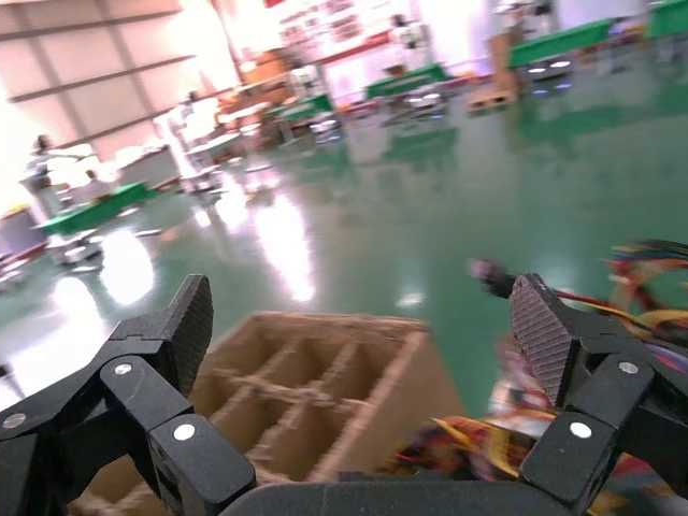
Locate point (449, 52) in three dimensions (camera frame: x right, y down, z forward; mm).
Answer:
(1493, -2913, 6699)

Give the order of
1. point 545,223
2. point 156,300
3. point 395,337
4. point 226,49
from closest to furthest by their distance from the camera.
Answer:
point 395,337 → point 545,223 → point 156,300 → point 226,49

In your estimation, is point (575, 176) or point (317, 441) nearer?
point (317, 441)

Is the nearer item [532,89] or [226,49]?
[532,89]

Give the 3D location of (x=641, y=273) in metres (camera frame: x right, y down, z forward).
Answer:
(0.227, 0.012, 0.364)

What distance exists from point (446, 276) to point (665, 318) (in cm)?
240.2

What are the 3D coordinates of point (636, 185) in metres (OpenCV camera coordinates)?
(1.856, -0.459, 3.024)

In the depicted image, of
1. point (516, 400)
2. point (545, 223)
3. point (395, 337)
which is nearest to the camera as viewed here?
point (516, 400)

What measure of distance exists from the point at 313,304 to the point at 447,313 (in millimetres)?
851

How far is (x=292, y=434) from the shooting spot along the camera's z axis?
0.44 meters

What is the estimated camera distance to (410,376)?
0.44 metres

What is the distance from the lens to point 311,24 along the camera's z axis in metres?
7.03

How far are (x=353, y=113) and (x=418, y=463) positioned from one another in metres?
7.58

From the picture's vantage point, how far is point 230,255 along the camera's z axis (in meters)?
4.03

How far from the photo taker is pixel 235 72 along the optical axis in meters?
7.27

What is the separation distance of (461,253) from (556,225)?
1.919 ft

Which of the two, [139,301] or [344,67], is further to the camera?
[344,67]

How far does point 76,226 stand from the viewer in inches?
205.67

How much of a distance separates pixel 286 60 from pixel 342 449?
769.6 centimetres

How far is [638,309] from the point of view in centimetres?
38.1

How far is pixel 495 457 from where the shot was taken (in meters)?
0.27

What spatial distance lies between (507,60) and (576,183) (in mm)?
3116

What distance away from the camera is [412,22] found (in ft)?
21.92
